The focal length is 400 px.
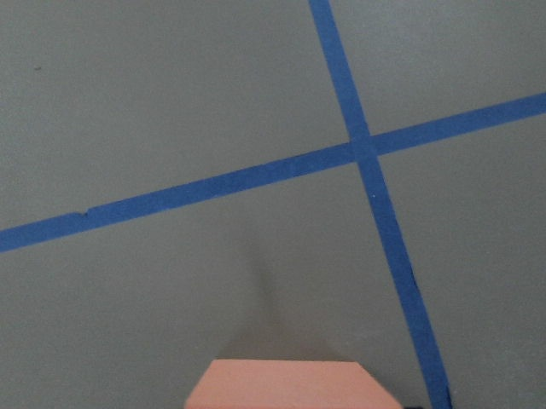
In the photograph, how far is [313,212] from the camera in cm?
18.8

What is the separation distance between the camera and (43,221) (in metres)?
0.189

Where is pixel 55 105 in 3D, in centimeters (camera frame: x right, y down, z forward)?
(-10.9, -5.1, 19.9)

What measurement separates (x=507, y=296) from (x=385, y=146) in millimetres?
90

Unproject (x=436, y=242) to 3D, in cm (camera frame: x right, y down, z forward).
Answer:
(7.7, 1.7, 18.7)

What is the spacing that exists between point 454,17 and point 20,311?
0.846ft

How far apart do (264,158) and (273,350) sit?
0.297ft

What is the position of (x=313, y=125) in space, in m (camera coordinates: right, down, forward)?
(0.020, -0.040, 0.195)

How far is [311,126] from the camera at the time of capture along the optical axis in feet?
0.641

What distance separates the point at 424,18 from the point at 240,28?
9.6cm

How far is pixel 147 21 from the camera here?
0.206 m

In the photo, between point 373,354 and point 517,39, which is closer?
point 373,354

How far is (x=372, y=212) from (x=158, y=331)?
114 millimetres

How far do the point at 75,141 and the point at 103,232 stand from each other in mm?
48

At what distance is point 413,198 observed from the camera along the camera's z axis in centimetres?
18.9

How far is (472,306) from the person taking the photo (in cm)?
18.3

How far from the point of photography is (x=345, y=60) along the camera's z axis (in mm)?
201

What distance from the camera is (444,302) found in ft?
0.602

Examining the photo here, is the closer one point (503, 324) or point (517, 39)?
point (503, 324)

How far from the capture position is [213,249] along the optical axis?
18.7 centimetres
